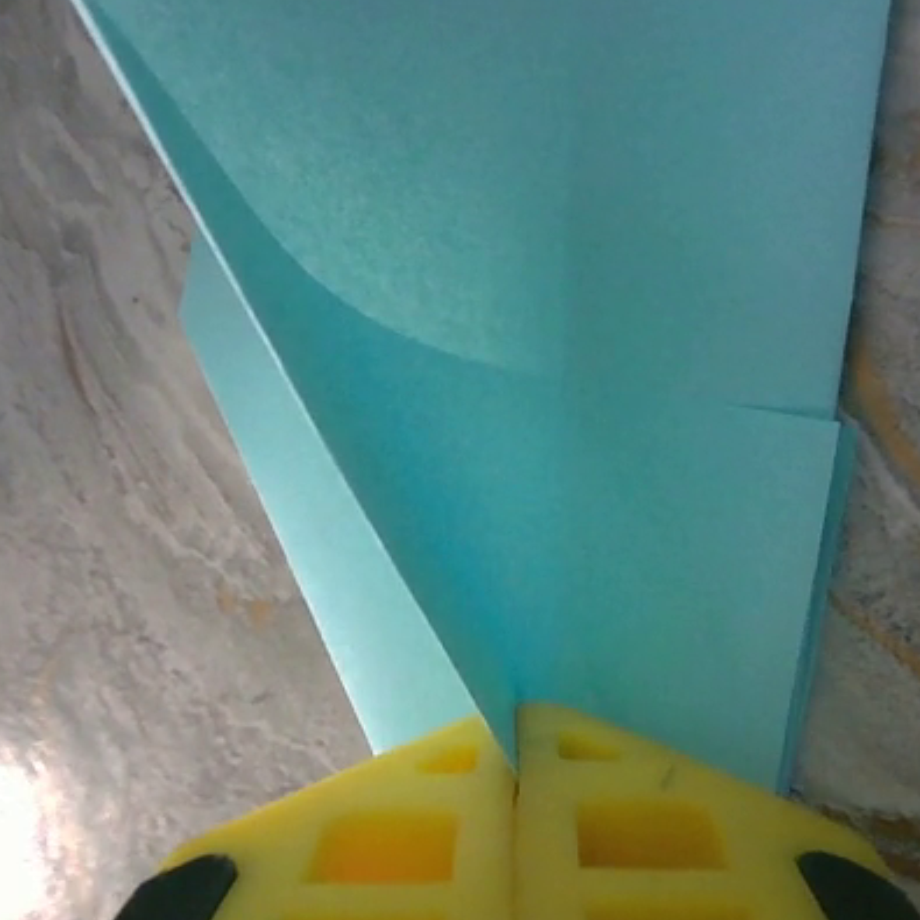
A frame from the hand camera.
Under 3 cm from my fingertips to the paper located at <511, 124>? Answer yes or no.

no

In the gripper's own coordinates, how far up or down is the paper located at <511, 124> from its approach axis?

5.7 cm up

